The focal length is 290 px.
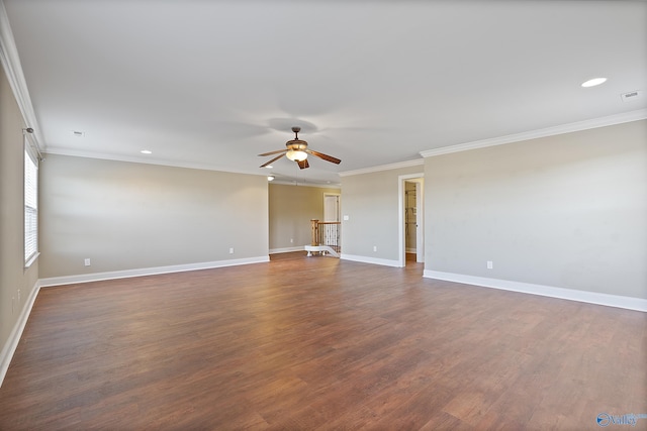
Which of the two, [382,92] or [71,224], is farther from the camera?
[71,224]

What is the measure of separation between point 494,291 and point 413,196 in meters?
4.81

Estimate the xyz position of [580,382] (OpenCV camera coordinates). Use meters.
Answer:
(1.91, 1.24, 2.18)

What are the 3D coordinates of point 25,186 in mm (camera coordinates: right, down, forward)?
(-3723, -367, 3668)

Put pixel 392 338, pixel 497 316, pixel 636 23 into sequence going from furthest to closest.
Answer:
pixel 497 316, pixel 392 338, pixel 636 23

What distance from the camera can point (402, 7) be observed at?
5.99ft

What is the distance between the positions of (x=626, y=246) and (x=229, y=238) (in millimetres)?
7479

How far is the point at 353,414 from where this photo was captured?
71.9 inches

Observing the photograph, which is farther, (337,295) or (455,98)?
(337,295)

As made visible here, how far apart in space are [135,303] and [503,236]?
230 inches

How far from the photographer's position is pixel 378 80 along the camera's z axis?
2.78 metres

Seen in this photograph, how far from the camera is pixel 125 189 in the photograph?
20.2 ft

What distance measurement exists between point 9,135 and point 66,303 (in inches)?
107

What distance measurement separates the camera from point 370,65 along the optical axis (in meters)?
2.52

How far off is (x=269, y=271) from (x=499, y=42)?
591cm

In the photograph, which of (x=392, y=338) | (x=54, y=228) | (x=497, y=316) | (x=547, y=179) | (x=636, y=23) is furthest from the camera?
(x=54, y=228)

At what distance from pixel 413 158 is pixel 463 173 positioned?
133 centimetres

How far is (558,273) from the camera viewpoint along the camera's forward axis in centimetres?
437

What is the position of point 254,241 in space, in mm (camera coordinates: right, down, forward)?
(-1922, 729, 8141)

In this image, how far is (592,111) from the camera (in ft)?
12.2

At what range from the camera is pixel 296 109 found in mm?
3508

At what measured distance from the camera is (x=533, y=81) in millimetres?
2850
